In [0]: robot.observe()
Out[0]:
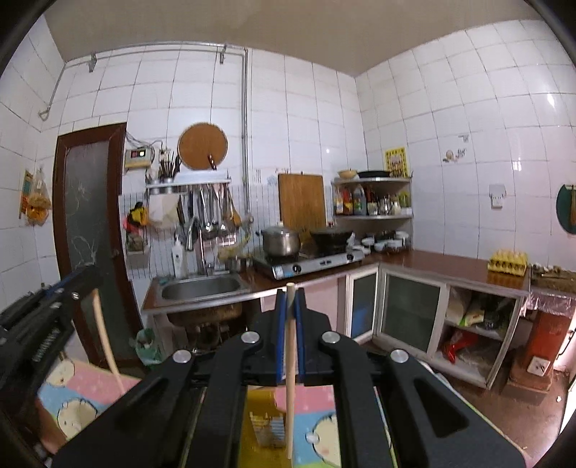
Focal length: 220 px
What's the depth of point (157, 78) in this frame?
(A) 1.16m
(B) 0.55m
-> (A)
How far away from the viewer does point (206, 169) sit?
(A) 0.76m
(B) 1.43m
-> (B)
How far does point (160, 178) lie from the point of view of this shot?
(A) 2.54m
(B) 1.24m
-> (B)
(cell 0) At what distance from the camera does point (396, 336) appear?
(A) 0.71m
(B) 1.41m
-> (B)
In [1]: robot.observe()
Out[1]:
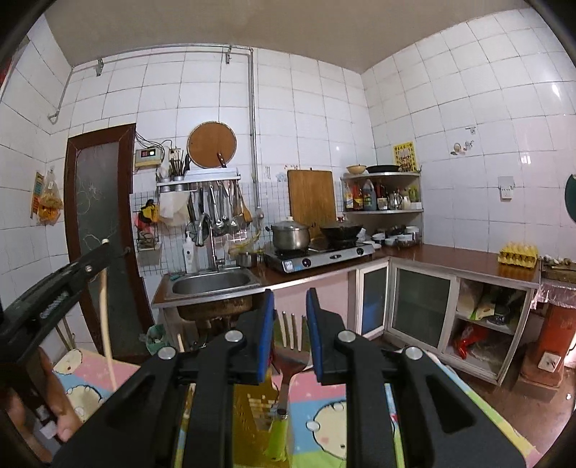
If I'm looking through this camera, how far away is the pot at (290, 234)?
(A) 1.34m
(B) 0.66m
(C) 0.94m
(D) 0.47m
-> (A)
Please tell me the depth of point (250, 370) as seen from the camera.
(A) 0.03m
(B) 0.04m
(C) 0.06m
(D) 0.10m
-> (C)
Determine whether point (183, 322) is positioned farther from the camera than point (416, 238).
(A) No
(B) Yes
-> (A)
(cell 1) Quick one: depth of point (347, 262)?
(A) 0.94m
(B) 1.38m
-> (B)
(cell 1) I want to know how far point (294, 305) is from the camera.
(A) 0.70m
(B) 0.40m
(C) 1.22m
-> (C)
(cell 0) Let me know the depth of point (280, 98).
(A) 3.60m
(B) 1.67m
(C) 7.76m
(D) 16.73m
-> (B)
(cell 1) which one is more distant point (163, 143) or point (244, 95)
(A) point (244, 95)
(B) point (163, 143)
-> (A)
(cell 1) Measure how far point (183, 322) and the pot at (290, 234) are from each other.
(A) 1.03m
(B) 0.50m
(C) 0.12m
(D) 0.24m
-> (A)
